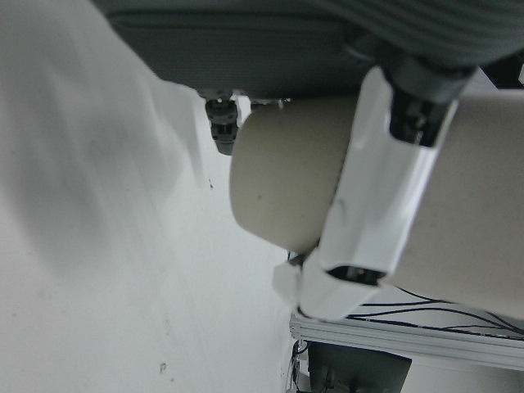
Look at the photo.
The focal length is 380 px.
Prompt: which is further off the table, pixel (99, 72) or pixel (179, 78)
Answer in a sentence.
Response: Pixel (179, 78) is higher.

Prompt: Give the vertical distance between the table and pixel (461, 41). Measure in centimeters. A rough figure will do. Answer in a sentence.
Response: Its height is 13 cm.

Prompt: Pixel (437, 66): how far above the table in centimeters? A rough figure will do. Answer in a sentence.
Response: Its height is 12 cm.

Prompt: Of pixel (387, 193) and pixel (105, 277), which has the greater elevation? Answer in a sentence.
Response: It's pixel (387, 193).

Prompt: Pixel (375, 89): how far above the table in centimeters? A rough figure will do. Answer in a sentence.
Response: Its height is 12 cm.

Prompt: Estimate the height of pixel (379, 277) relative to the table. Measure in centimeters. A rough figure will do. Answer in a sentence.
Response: Its height is 12 cm.

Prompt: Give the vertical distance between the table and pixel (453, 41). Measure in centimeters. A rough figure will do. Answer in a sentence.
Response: Its height is 13 cm.

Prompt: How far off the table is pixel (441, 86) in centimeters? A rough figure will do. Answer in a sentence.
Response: Its height is 13 cm.

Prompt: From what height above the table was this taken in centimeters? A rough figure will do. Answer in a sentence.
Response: It's 11 cm up.

